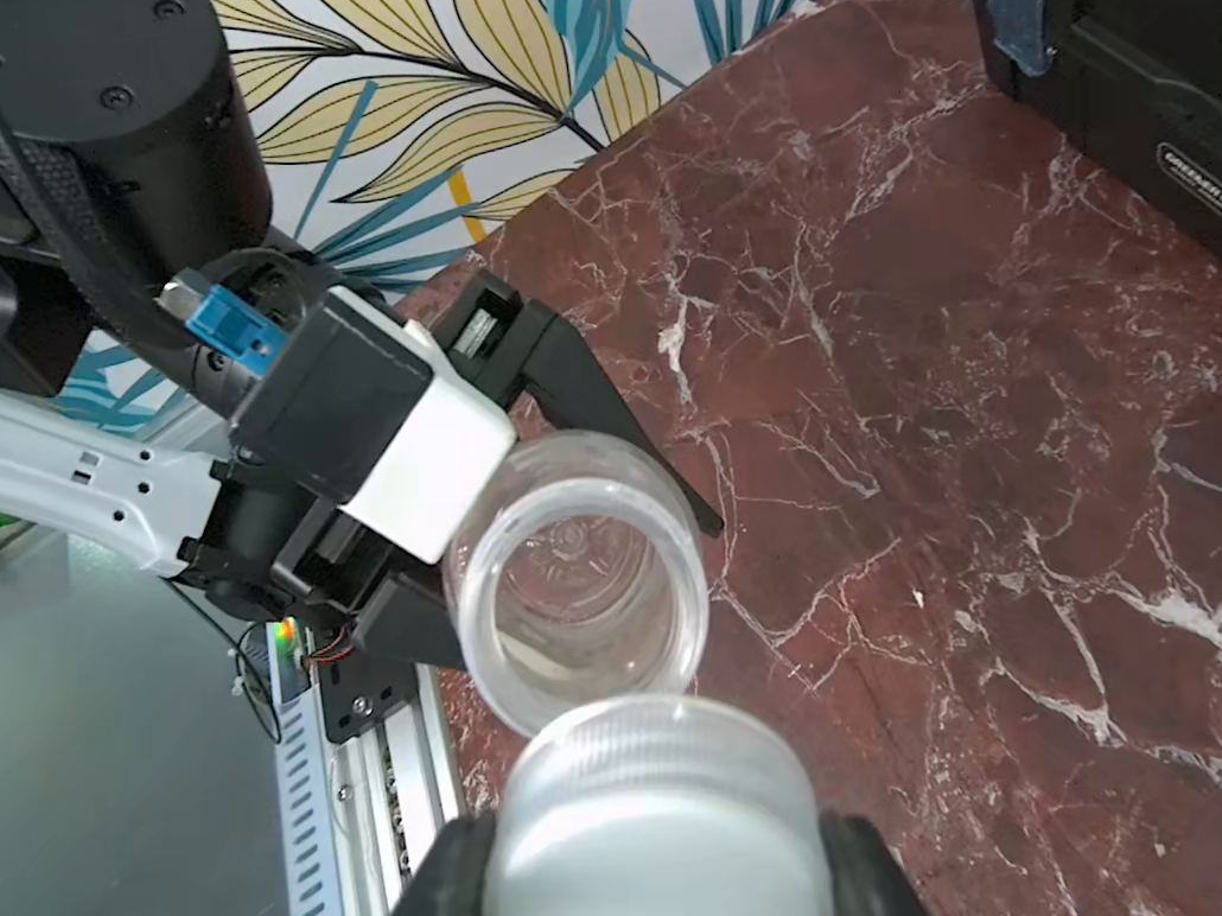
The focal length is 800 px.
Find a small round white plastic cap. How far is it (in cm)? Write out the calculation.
Pixel: (655, 875)
Opposite edges: (487, 885), (829, 885)
Size in the image = 829 - 487 = 342 px
True size: about 3.5 cm
Distance from the camera = focal length * true size / size in the image = 800 * 3.5 / 342 = 8.2 cm
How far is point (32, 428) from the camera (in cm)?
42.2
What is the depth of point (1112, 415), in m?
0.448
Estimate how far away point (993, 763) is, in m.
0.395
